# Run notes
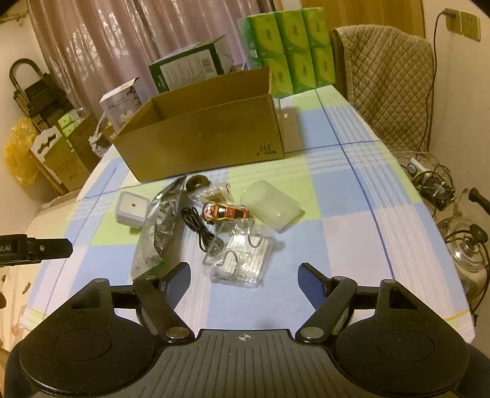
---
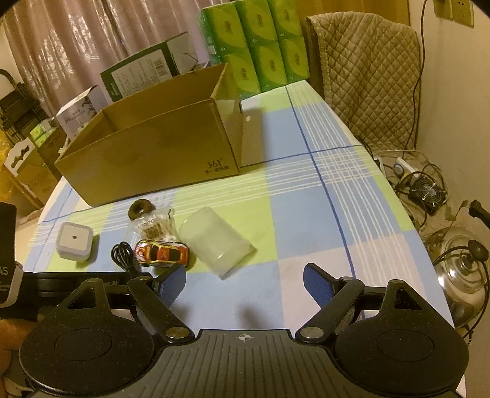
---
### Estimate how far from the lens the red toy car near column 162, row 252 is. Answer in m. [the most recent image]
Approximately 0.244 m.

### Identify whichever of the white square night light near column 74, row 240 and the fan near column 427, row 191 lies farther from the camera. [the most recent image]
The more distant is the fan.

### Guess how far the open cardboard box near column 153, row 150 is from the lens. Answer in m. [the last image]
0.308 m, roughly.

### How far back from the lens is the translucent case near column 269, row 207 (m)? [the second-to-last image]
About 0.317 m.

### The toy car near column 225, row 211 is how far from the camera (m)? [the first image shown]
It's roughly 0.315 m from the lens.

